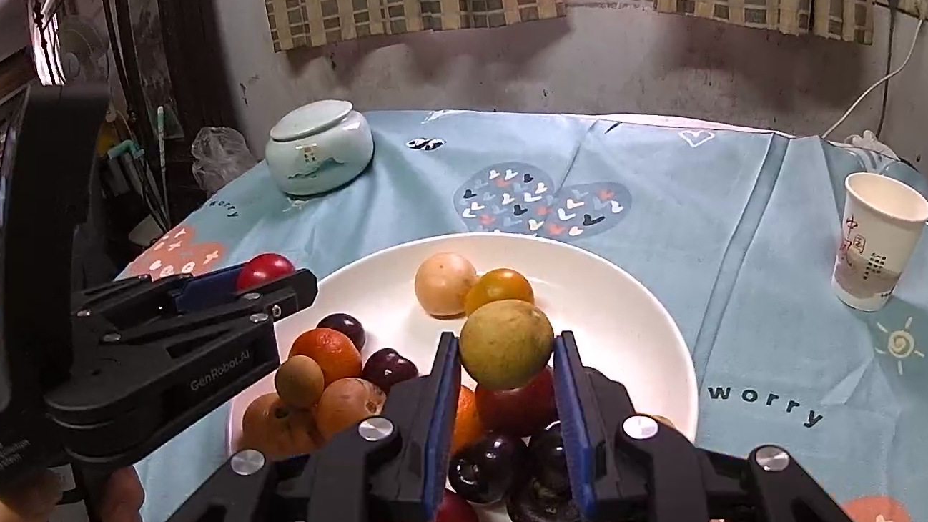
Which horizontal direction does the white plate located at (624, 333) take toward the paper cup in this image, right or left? right
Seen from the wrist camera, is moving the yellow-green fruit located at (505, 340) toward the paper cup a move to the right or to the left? right
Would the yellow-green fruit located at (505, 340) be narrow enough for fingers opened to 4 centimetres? yes
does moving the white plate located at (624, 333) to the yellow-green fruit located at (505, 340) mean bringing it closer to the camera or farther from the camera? closer
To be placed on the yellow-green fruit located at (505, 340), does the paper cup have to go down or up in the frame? down
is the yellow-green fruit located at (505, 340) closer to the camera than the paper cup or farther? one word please closer
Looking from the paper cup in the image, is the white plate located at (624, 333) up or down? down
